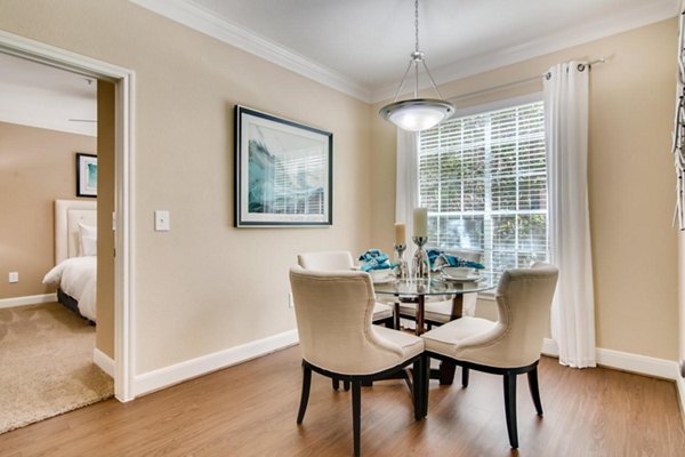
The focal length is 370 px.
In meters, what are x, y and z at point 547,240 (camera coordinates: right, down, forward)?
(1.65, 0.10, 2.97)

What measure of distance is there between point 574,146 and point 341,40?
1969mm

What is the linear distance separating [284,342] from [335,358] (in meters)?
1.60

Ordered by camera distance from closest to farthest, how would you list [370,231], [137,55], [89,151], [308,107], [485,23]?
[137,55], [485,23], [308,107], [370,231], [89,151]

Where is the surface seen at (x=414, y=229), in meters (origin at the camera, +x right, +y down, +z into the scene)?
(0.46, 0.00, 2.35)

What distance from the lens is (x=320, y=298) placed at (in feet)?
5.52

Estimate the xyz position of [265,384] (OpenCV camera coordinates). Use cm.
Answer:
(-52, 105, 249)

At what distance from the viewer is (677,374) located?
2.39 meters

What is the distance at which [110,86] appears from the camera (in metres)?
2.56

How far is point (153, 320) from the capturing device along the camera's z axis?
238 cm

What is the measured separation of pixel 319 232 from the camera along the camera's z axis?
11.7 feet

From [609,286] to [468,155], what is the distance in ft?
5.10

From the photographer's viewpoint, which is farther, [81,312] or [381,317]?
[81,312]

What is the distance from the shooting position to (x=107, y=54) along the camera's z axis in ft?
7.08

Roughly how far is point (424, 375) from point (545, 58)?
2.66 metres

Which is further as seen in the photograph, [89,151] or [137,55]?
[89,151]

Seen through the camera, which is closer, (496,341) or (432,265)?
(496,341)

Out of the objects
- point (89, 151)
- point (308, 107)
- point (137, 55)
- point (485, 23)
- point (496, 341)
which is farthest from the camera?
point (89, 151)

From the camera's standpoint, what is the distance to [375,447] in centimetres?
176

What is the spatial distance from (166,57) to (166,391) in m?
2.17

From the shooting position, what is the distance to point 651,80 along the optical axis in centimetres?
252

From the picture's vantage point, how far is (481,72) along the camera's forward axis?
3.32 meters

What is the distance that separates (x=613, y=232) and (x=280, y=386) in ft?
8.52
